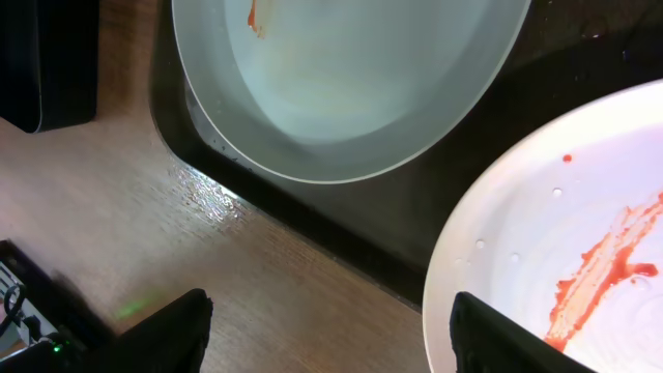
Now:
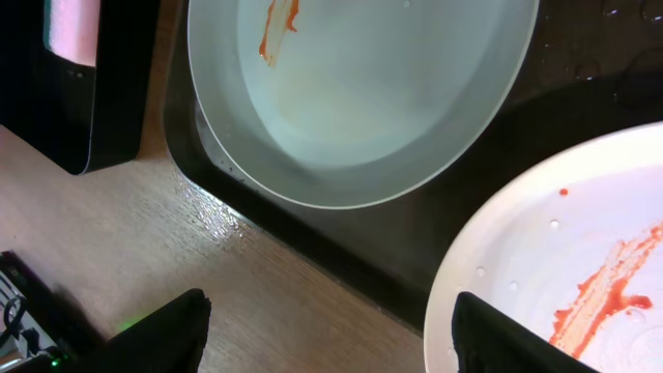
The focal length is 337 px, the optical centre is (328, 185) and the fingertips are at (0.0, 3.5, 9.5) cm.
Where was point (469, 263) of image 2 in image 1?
[469, 236]
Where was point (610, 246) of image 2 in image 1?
[615, 213]
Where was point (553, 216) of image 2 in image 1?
[556, 183]
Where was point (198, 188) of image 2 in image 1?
[191, 168]
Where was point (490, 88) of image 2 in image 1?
[488, 51]
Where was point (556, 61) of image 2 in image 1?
[560, 19]
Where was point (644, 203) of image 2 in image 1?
[652, 167]
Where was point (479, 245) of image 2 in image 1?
[478, 216]
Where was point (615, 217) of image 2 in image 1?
[621, 182]
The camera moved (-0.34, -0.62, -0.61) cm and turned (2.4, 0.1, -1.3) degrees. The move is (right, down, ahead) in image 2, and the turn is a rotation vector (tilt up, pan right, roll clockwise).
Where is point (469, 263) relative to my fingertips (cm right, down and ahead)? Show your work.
Same point in image 1: (469, 236)
Lens distortion: small, but the point shifts too little to triangulate reliably
Estimated depth: about 14.8 cm
Right of the camera = (x - centre x) * depth / focal length = (469 - 328) * 14.8 / 337 = 6.2 cm
Down from the camera = (y - centre y) * depth / focal length = (263 - 185) * 14.8 / 337 = 3.4 cm
Offset = (right, down, depth) - fingertips = (6.2, 3.4, 14.8) - (0.0, 3.5, 9.5) = (6.2, -0.1, 5.3) cm
Is that point where the fingertips would close? no
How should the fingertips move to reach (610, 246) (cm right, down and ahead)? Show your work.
Same point in image 1: (615, 213)
Lens distortion: small
With the camera's turn undone = (615, 213) rotated by (-2.4, -0.1, 1.3) degrees = (614, 234)
Disparity in y = 234 - 246 = -12 px
Pixels from centre = 234 - 185 = 49 px
Depth = (focal length * move down - pixels from centre * move ahead) / disparity = (337 * (-0.62) - 49 * (-0.61)) / (-12) = (-208.94 - (-29.89)) / (-12) = -179.05 / (-12) = 14.9 cm
Right of the camera = (x - centre x) * depth / focal length = (610 - 328) * 14.9 / 337 = 12.5 cm
Down from the camera = (y - centre y) * depth / focal length = (246 - 185) * 14.9 / 337 = 2.7 cm
Offset = (right, down, depth) - fingertips = (12.5, 2.7, 14.9) - (0.0, 3.5, 9.5) = (12.5, -0.8, 5.4) cm
Is that point where the fingertips would close? no
